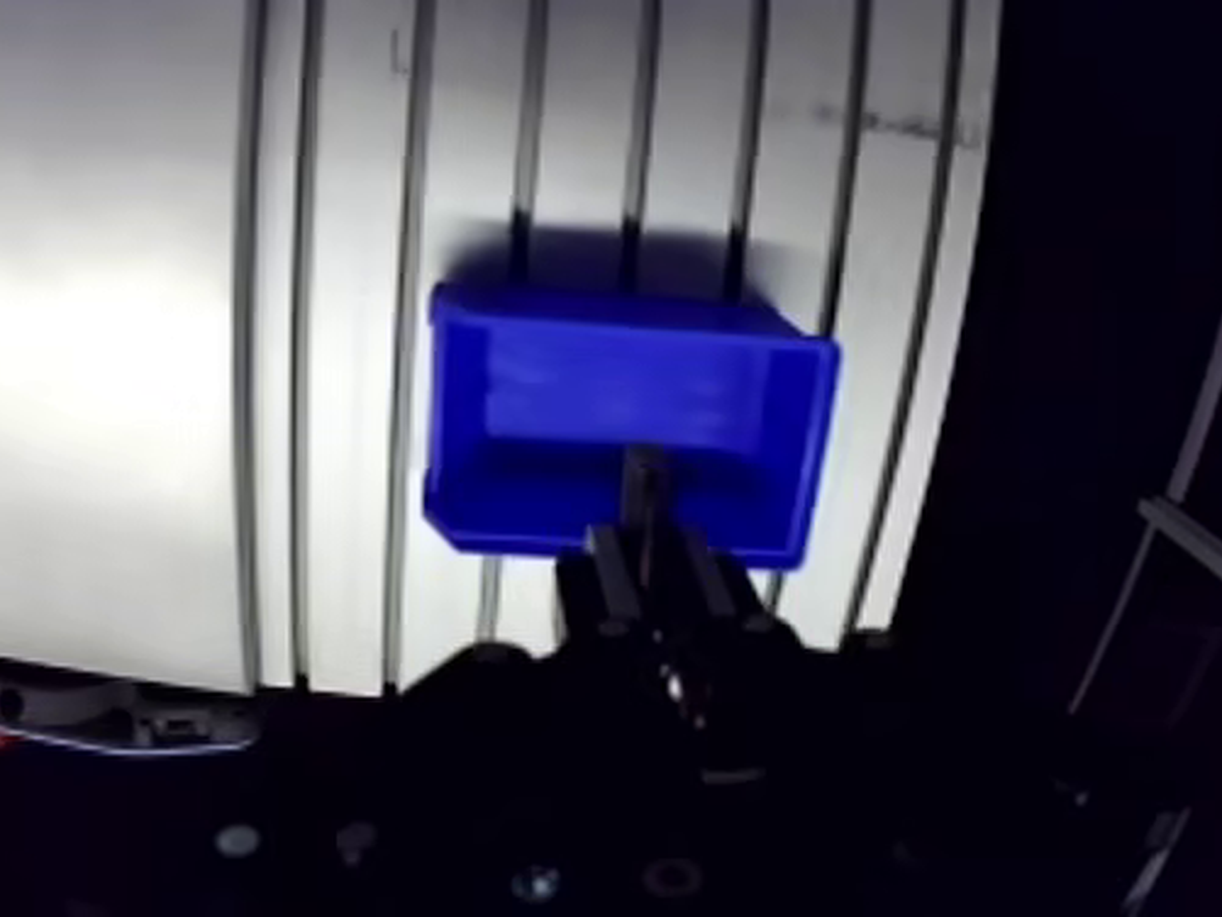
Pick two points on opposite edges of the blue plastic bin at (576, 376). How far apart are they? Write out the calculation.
True span ≈ 17.0 cm
Opposite edges: (433, 416), (825, 438)
Span in pixels = √((825 - 433)² + (438 - 416)²) = 393 px
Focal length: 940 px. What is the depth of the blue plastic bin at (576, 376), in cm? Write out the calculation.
Distance = focal length · true span / span in pixels = 940 · 17.0 / 393 = 40.7 cm
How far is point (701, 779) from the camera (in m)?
0.100
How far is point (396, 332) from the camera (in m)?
0.436
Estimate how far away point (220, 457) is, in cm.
44.8
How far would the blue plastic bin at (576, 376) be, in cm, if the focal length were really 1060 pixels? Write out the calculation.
Distance = focal length · true span / span in pixels = 1060 · 17.0 / 393 = 45.9 cm
